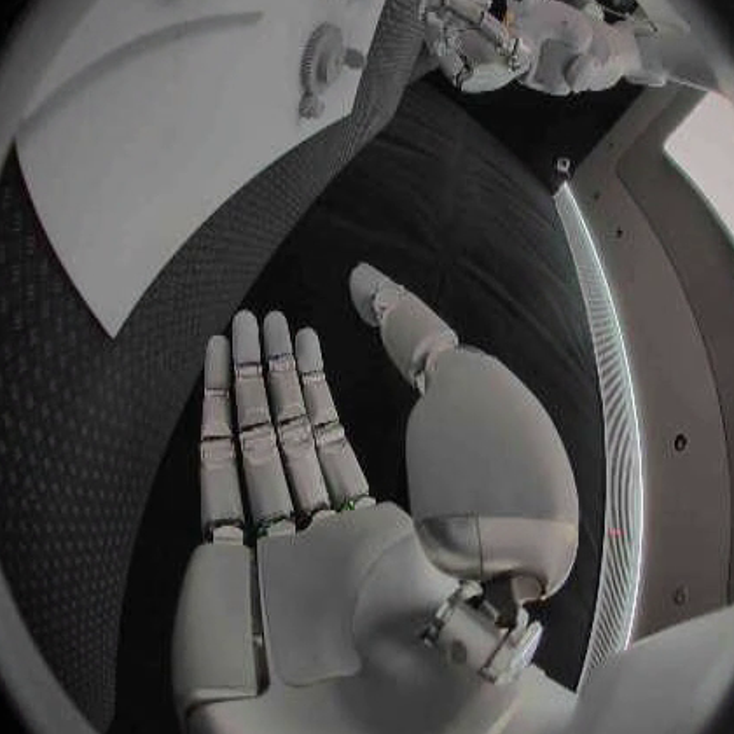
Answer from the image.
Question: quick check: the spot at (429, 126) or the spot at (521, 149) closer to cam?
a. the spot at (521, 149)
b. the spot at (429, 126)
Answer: b. the spot at (429, 126)

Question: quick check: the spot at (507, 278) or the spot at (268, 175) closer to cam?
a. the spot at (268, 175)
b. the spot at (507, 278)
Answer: a. the spot at (268, 175)

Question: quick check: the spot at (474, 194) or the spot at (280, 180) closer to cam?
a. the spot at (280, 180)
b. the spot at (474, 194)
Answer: a. the spot at (280, 180)

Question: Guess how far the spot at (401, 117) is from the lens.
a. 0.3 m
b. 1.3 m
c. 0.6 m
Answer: b. 1.3 m

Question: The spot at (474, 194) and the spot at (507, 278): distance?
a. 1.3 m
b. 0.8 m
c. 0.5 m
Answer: c. 0.5 m

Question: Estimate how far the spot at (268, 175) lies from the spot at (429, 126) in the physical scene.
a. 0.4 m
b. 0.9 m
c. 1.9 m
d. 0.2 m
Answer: c. 1.9 m

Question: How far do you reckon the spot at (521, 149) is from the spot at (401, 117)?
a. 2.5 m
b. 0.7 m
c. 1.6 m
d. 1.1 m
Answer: c. 1.6 m

